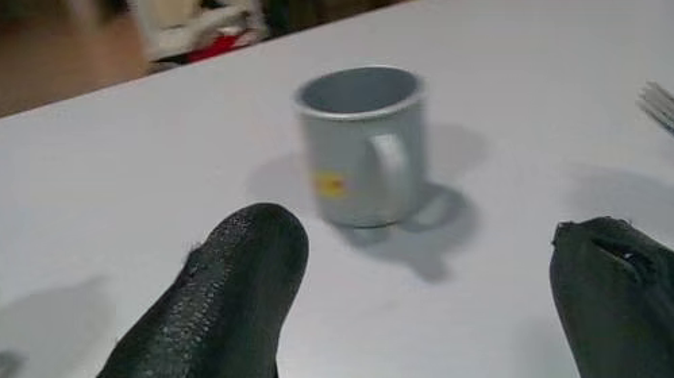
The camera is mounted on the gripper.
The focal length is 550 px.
the grey mug length (cm) ... 10.8
estimated width of the grey mug (cm) ... 7.2
